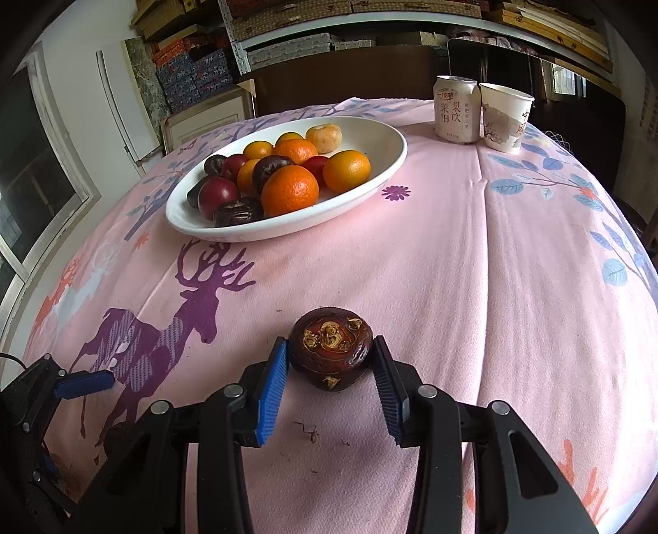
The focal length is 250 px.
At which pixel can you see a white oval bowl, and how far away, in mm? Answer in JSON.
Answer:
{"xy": [382, 136], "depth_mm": 248}

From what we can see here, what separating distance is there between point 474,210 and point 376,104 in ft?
1.22

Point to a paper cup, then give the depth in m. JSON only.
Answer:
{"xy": [506, 117], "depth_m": 0.198}

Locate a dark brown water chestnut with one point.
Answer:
[331, 347]

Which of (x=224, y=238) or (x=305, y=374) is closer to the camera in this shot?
(x=305, y=374)

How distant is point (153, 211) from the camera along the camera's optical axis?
0.30 meters

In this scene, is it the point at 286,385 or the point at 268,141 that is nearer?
the point at 286,385

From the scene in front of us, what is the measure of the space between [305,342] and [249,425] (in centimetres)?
5.1

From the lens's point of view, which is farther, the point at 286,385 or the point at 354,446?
the point at 286,385

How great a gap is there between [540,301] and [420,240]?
0.09 metres

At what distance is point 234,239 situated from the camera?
0.17m

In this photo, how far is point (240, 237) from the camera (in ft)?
0.54

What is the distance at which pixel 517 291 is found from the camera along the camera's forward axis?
0.12m

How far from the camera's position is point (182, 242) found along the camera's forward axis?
22.7cm

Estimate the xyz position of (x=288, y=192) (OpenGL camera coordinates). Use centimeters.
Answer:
(-2.9, 6.0, -16.5)

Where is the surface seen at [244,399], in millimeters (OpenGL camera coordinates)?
(-29, -40, -75)

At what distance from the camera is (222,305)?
0.542 ft

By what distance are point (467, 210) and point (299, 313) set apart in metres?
0.15

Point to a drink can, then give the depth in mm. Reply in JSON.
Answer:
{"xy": [457, 109], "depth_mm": 230}

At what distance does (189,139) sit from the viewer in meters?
1.07

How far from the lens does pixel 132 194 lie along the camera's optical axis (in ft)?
1.25
